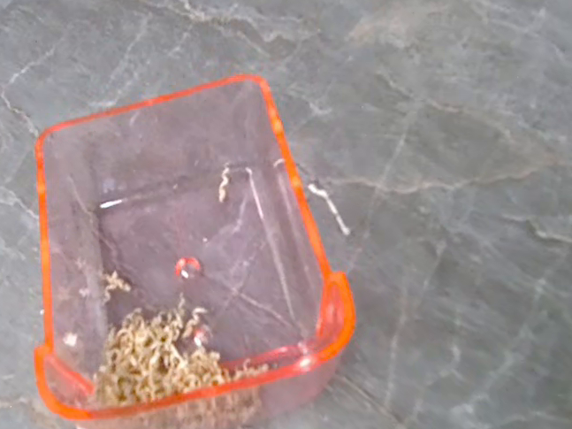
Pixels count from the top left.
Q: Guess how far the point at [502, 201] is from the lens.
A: I'd estimate 5.8 in.
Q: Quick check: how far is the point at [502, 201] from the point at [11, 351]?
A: 4.7 in
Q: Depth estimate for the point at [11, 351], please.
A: 5.1 in or so.
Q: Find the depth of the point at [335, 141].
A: 6.0 in from the camera.
